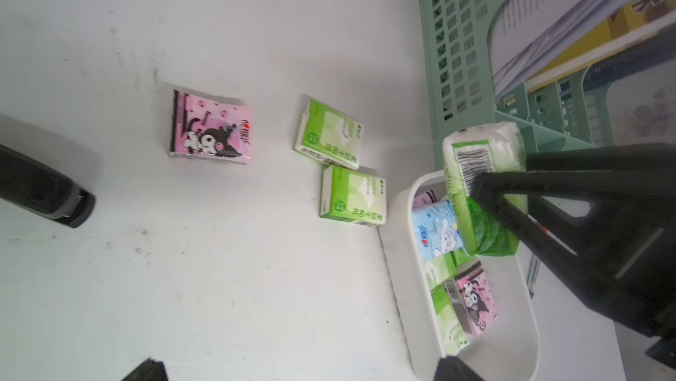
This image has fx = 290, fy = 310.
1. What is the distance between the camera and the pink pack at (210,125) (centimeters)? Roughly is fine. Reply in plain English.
Relative to the camera, the pink pack at (210,125) sits at a depth of 26cm.
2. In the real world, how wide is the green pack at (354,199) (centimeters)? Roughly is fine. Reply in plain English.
The width of the green pack at (354,199) is 5cm.
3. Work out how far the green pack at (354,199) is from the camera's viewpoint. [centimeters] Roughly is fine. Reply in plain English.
The z-distance from the camera to the green pack at (354,199) is 31cm.
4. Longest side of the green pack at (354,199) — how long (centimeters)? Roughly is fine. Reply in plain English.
At its longest, the green pack at (354,199) measures roughly 8cm.
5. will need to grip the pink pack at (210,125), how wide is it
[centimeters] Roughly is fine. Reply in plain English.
Width-wise, the pink pack at (210,125) comes in at 7cm.
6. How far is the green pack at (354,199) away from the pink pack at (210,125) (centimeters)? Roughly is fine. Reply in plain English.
The distance of the green pack at (354,199) from the pink pack at (210,125) is about 16cm.
